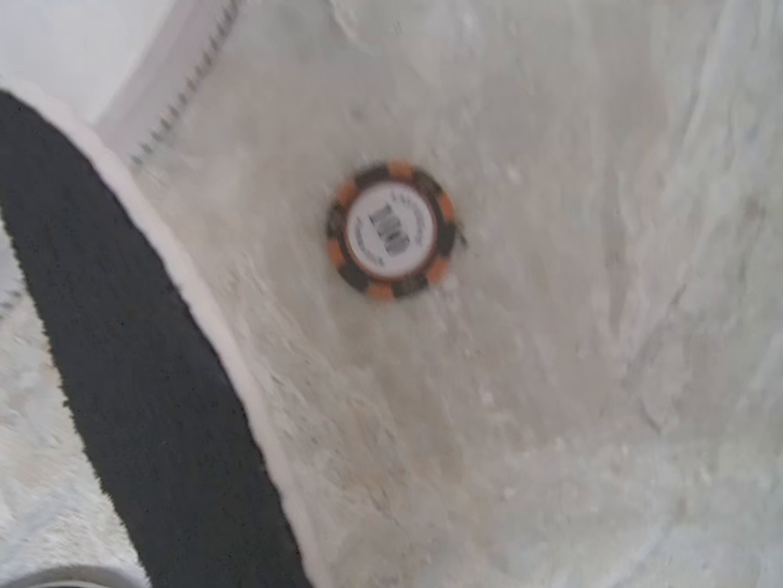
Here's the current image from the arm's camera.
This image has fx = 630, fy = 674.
Not the length, the width: how wide is the orange-and-black poker chip?
=> 1.6 inches
